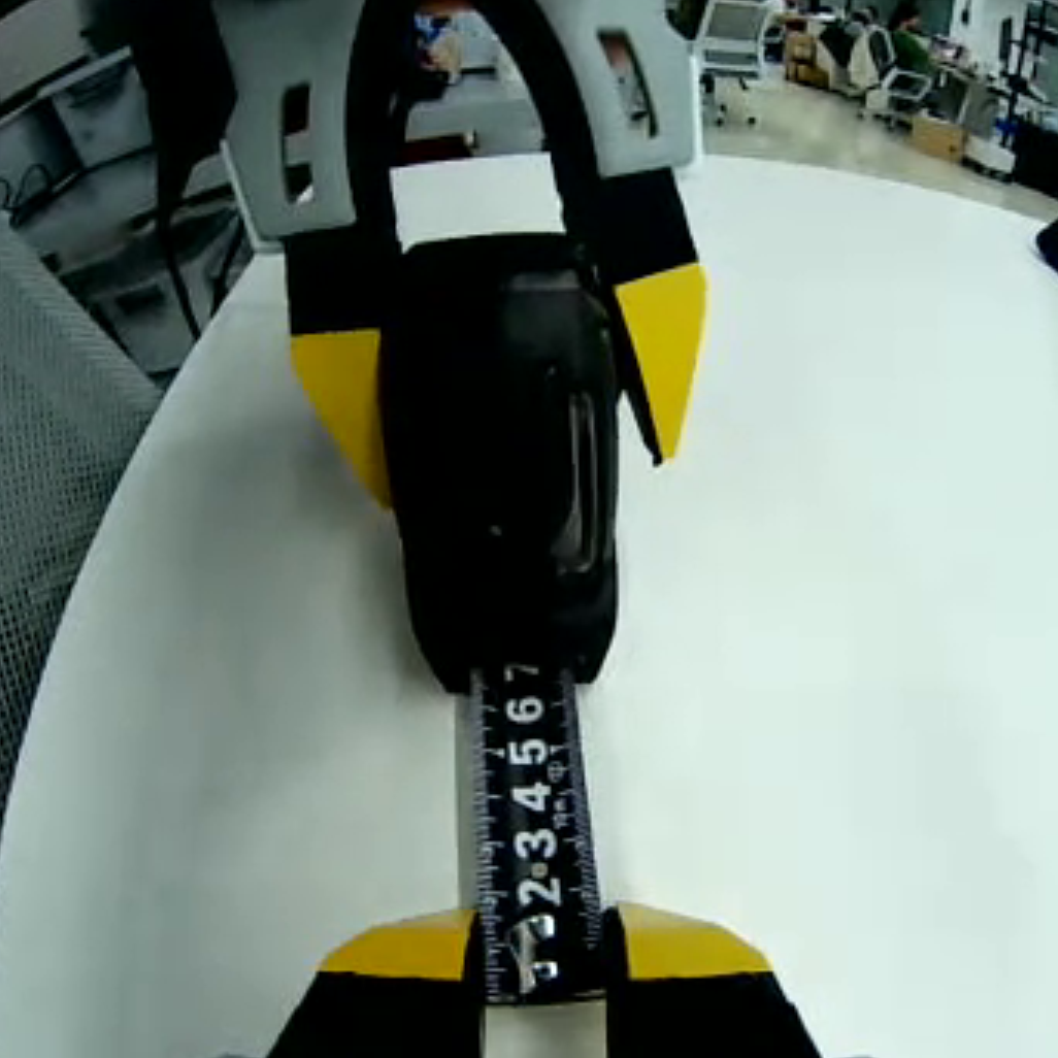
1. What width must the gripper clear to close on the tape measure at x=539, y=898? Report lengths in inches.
0.9 inches.
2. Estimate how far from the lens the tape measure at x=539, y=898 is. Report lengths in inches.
4.5 inches.
